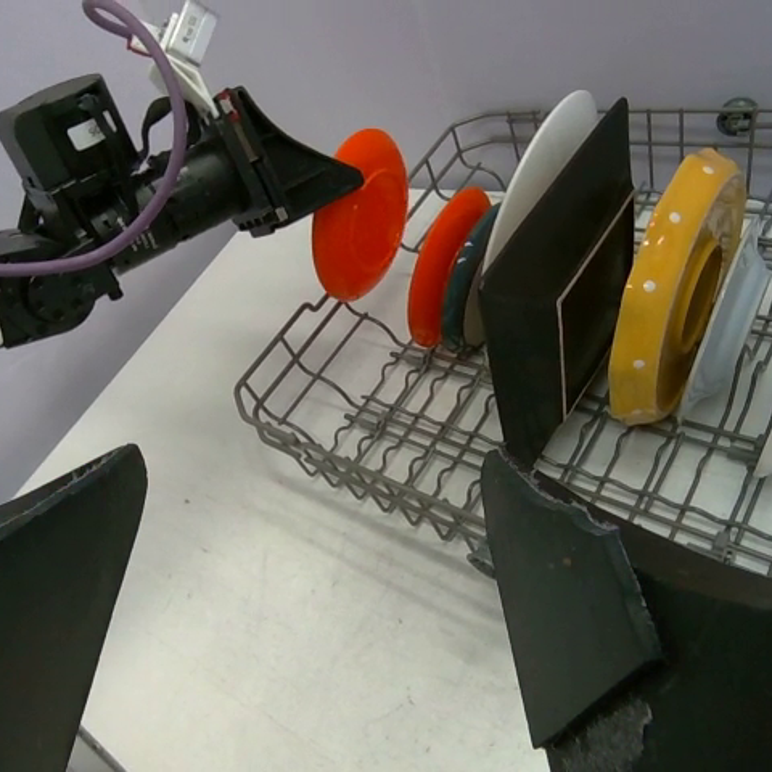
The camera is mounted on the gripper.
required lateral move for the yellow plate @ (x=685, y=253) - right
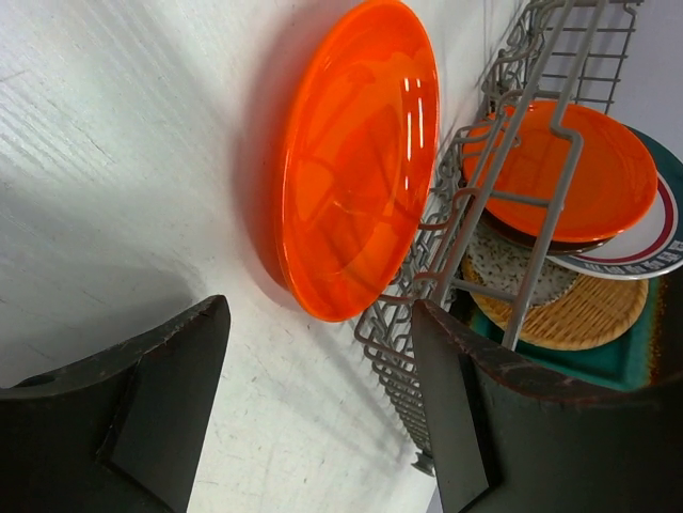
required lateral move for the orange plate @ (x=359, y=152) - right
